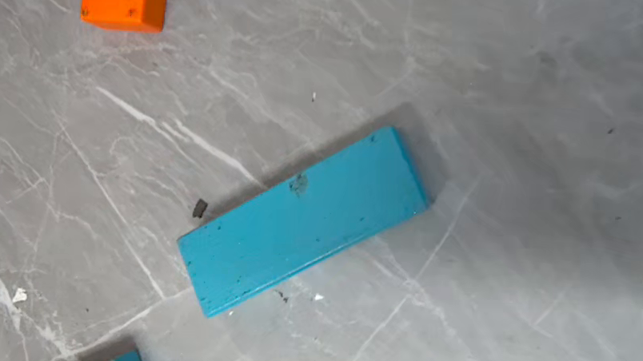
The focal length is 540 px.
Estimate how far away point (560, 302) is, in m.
0.178
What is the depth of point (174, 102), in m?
0.218
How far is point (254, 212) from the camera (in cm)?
19.1
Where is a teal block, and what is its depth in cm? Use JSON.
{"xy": [305, 221], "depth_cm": 18.7}
